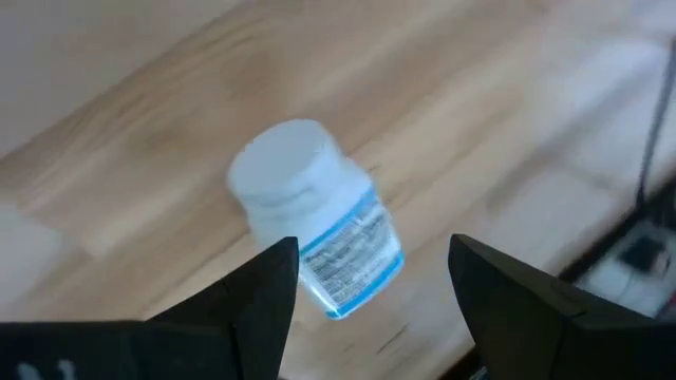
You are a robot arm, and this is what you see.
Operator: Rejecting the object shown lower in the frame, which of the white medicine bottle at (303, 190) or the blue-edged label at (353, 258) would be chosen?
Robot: the white medicine bottle
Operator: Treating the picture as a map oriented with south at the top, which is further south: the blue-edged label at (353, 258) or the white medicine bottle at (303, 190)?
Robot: the white medicine bottle
